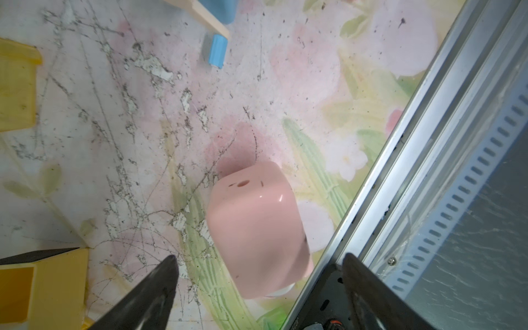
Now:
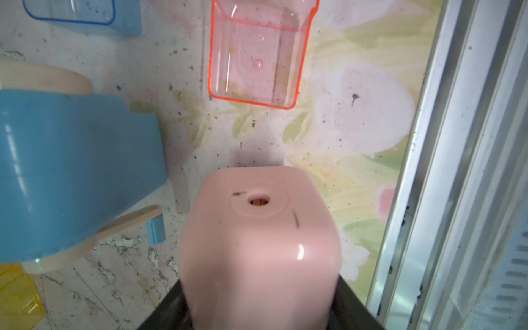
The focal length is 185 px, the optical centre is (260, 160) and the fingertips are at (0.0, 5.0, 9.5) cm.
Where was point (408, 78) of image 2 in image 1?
[440, 23]
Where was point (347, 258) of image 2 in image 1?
[350, 160]
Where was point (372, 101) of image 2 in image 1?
[412, 30]
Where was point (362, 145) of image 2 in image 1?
[393, 64]
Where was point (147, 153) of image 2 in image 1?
out of view
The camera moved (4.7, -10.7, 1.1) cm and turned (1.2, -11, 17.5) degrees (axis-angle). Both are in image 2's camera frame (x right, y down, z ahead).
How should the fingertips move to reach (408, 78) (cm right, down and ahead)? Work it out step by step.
In image 1: (440, 23)
Lens distortion: small
Corrected for the turn = (440, 23) rotated by (-1.2, 11, -17.5) degrees = (454, -62)
Parallax in y = -62 - 78 = -140 px
Pixels from centre = -62 - 160 = -222 px
Depth = (focal length * move down - pixels from centre * move ahead) / parallax = (185 * (-10.7) - (-222) * 1.1) / (-140) = (-1979.5 - (-244.2)) / (-140) = -1735.3 / (-140) = 12.4 cm
Right of the camera ~ 10.0 cm
Down from the camera ~ -5.2 cm
From the fingertips = (right, down, depth) - fingertips = (10.0, -5.2, 12.4) - (0.0, 5.0, 9.5) = (10.0, -10.2, 2.9) cm
Between the fingers? no
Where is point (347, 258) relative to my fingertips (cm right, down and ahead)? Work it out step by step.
In image 1: (350, 160)
Lens distortion: small
Corrected for the turn = (350, 160) rotated by (-1.2, 11, -17.5) degrees = (394, 128)
Parallax in y = 128 - 258 = -130 px
Pixels from centre = 128 - 160 = -32 px
Depth = (focal length * move down - pixels from centre * move ahead) / parallax = (185 * (-10.7) - (-32) * 1.1) / (-130) = (-1979.5 - (-35.2)) / (-130) = -1944.3 / (-130) = 15.0 cm
Right of the camera ~ 7.0 cm
Down from the camera ~ 7.4 cm
From the fingertips = (right, down, depth) - fingertips = (7.0, 7.4, 15.0) - (0.0, 5.0, 9.5) = (7.0, 2.4, 5.5) cm
Between the fingers? no
